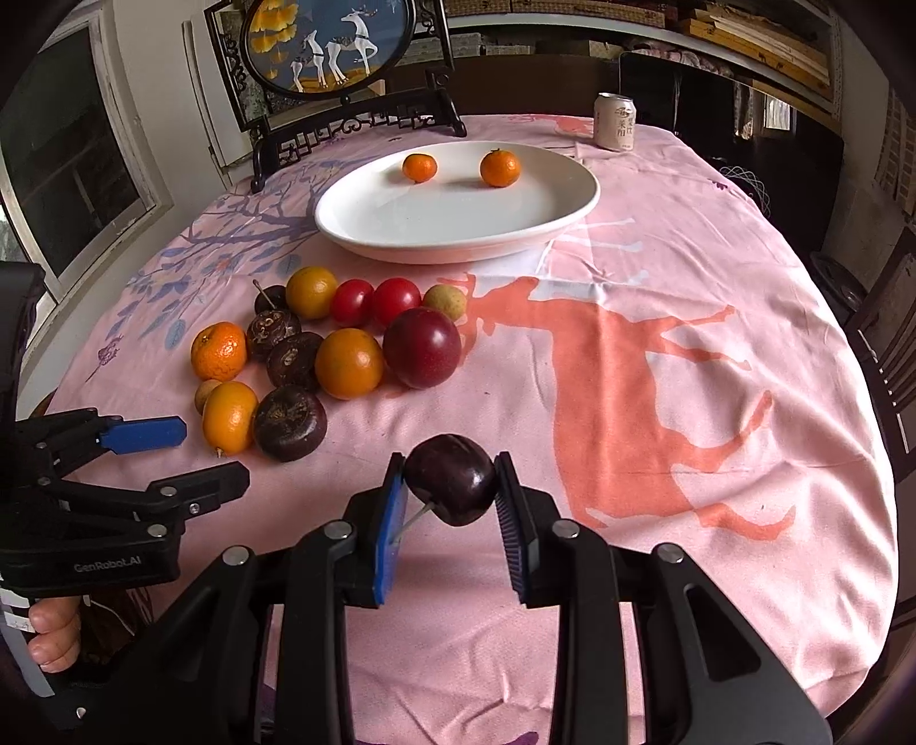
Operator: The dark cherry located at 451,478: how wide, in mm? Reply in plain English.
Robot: The width of the dark cherry located at 451,478 is 29 millimeters.
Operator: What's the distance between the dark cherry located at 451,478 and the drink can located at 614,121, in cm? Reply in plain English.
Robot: The dark cherry located at 451,478 and the drink can located at 614,121 are 53.3 centimeters apart.
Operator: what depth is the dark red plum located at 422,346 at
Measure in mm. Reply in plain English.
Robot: The dark red plum located at 422,346 has a depth from the camera of 163 millimeters.
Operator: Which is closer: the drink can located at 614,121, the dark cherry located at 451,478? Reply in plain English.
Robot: When the drink can located at 614,121 and the dark cherry located at 451,478 are compared by distance to the camera, the closer is the dark cherry.
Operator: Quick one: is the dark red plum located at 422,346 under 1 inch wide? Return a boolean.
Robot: False
